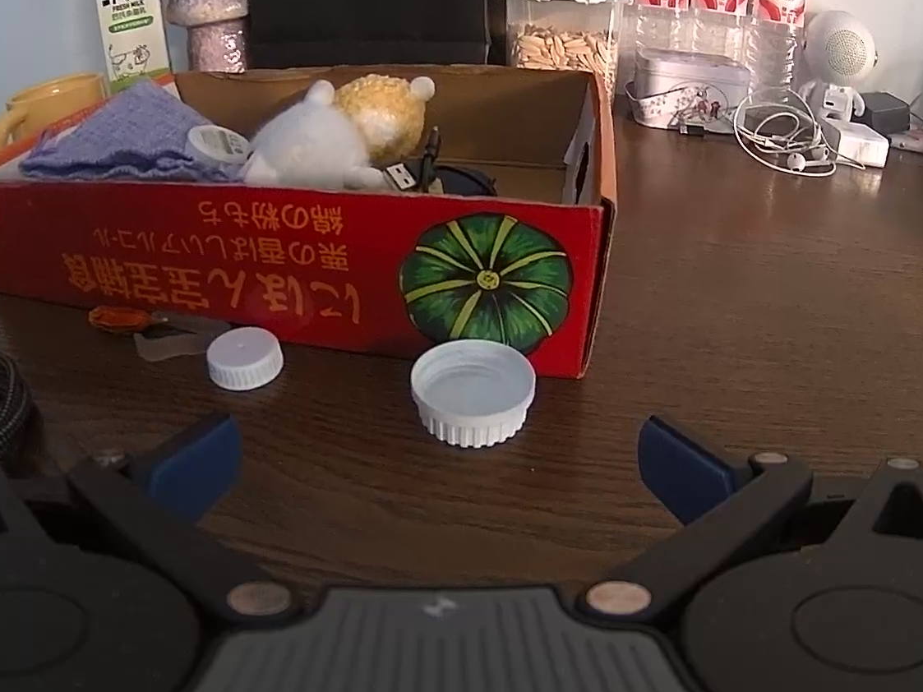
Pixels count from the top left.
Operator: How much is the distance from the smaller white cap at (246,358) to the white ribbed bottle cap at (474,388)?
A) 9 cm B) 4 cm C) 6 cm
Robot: A
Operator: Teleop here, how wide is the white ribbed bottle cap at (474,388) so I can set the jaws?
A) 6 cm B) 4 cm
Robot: B
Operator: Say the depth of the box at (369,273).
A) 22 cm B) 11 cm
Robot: A
